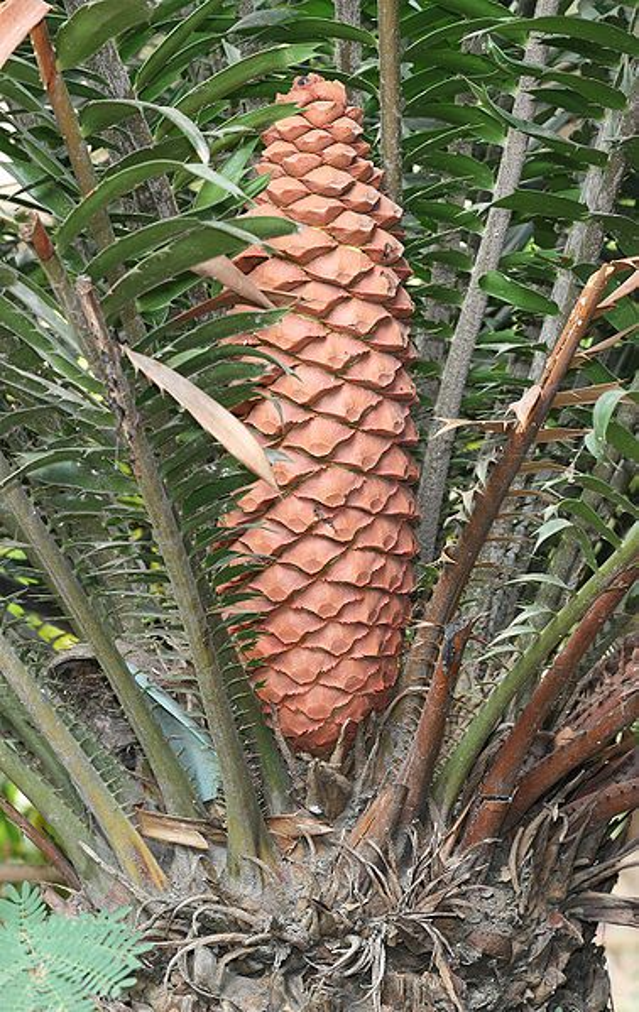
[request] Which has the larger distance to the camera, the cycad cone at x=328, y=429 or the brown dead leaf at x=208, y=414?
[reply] the cycad cone
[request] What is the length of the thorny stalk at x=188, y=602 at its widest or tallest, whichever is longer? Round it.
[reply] about 42 centimeters
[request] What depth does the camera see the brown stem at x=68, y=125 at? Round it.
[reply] about 125 centimeters
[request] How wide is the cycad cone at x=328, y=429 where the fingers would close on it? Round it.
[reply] about 12 centimeters
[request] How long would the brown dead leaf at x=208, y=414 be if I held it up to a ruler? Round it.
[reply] about 12 centimeters
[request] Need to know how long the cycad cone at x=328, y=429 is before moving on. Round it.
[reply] about 49 centimeters
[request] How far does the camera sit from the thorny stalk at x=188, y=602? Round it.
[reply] about 137 centimeters
